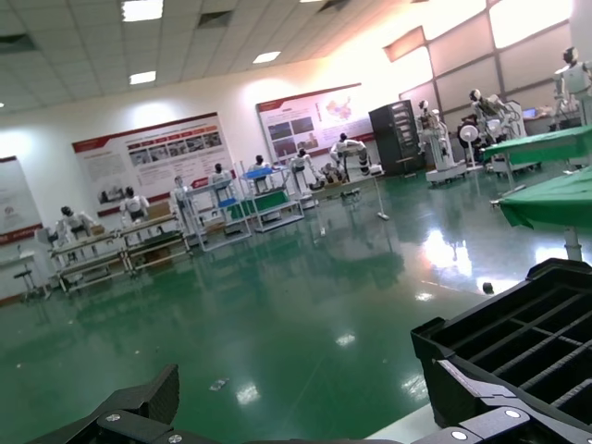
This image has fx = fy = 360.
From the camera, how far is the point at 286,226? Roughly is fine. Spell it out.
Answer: six hundred thirty-one centimetres
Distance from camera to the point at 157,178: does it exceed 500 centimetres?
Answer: yes
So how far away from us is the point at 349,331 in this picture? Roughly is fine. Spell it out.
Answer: two hundred forty-one centimetres
